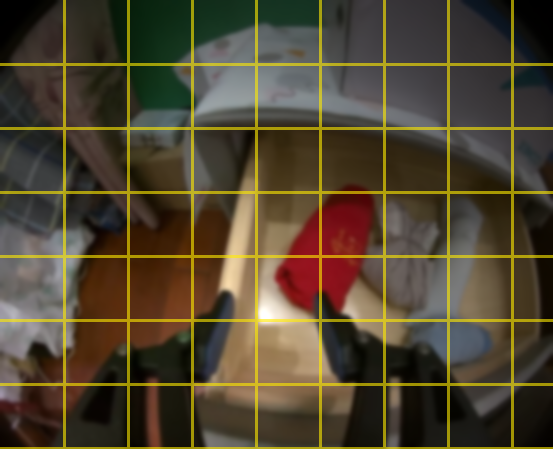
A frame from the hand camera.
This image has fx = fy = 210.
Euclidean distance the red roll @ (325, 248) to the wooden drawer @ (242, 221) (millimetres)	68
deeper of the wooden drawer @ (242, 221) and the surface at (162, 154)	surface at (162, 154)
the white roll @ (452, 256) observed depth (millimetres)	149
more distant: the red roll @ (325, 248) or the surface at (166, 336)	surface at (166, 336)
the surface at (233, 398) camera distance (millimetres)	99
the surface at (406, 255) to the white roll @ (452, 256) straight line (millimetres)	57
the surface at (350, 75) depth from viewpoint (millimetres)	101
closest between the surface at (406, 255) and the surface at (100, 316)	surface at (406, 255)
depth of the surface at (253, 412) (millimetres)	95
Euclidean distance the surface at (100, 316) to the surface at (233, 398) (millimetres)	660
